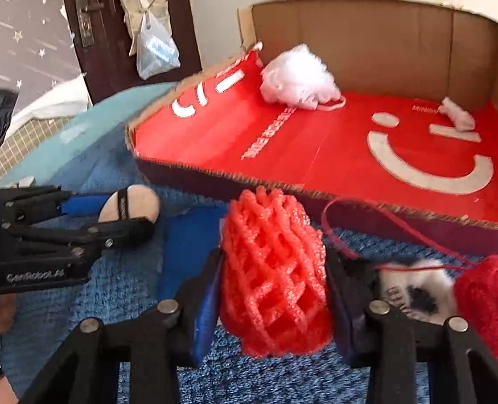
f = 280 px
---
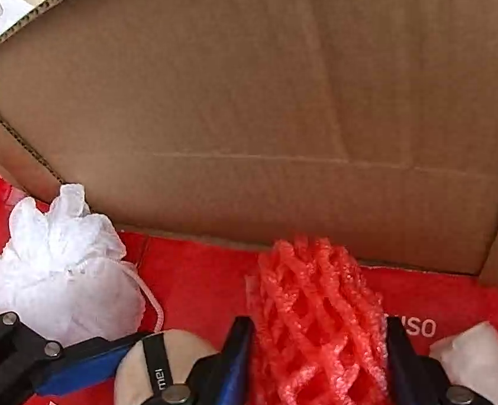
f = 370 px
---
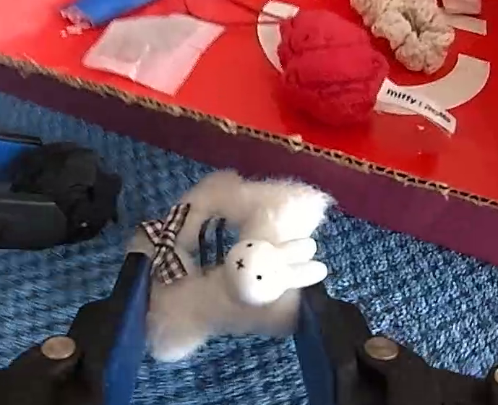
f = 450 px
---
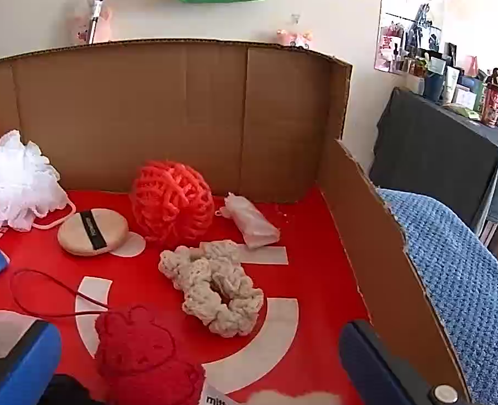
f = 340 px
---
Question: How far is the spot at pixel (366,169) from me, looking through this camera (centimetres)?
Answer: 140.1 centimetres

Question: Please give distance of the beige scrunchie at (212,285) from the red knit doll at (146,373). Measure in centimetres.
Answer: 7.3 centimetres

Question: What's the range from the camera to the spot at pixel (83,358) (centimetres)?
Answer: 14.5 centimetres

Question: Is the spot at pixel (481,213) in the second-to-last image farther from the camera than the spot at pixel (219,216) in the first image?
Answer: no

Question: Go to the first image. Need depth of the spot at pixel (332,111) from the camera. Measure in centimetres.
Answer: 30.5 centimetres

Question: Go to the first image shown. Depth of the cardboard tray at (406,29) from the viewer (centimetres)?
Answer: 24.8 centimetres

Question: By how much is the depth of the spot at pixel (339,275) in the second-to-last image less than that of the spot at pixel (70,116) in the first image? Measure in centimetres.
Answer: 71.1 centimetres

